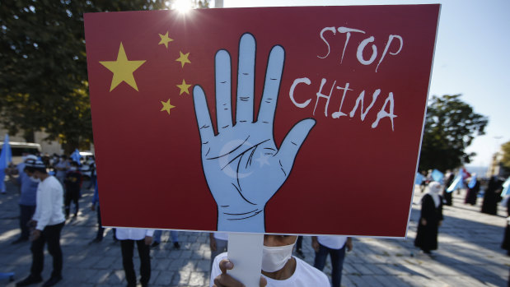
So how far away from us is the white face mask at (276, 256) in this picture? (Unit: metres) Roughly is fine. 0.72 metres.
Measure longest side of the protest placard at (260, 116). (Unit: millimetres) 698 millimetres.
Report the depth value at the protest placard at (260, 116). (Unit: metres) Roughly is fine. 0.54 metres.
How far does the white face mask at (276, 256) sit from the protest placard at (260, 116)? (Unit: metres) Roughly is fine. 0.41 metres.
